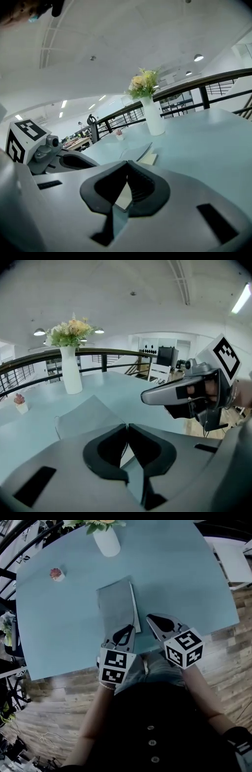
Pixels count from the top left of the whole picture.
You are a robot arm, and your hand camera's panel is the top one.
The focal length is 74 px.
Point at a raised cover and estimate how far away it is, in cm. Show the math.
Pixel: (136, 151)
Edge pixels: (119, 158), (148, 150)
Size in pixels = √((148 - 119)² + (158 - 150)²) = 30 px
Physical size ≈ 13.2 cm
Depth = focal length · physical size / size in pixels = 74 · 13.2 / 30 = 32.6 cm
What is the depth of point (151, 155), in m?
0.27
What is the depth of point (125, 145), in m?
0.46
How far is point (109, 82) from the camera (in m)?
3.41
